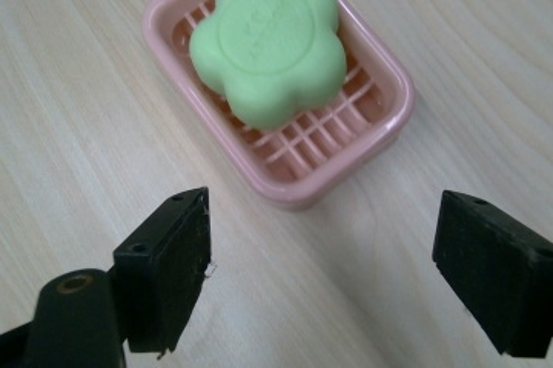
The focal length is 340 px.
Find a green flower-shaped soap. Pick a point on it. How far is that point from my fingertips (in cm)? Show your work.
Where the fingertips would meet: pixel (316, 203), depth ≈ 11.2 cm
Green flower-shaped soap: pixel (266, 46), depth ≈ 12.9 cm
Forward = object depth - fingertip depth = 12.9 - 11.2 = 1.7 cm
Right of the fingertips ≈ -1.8 cm
Down from the fingertips ≈ -6.0 cm
Straight-line distance = √(forward² + right² + down²) = √(1.7² + (-1.8)² + (-6.0)²) = 6.5 cm
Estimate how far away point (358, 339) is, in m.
0.163
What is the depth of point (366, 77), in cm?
15.9
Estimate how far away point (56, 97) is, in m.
0.191
